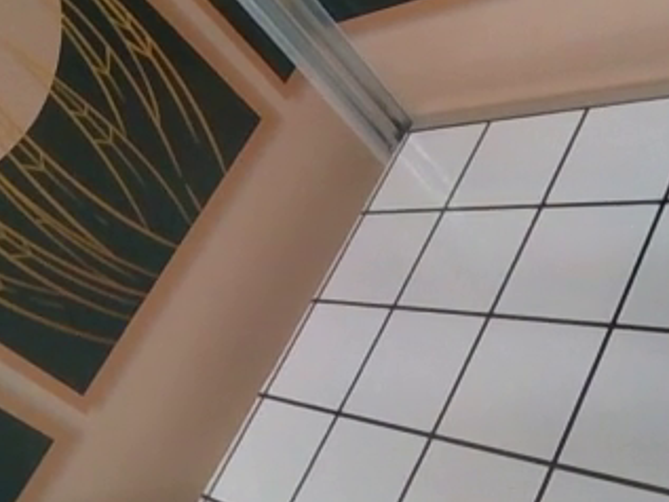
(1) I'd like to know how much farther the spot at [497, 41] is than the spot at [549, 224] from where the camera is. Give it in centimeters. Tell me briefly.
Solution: About 10.1 centimetres further away.
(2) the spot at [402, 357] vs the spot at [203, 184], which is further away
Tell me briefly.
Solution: I think the spot at [203, 184].
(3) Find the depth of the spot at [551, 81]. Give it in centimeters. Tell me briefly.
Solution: I'd estimate 73.2 centimetres.
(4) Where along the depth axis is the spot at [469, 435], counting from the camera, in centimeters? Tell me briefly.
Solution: I'd say 54.9 centimetres.
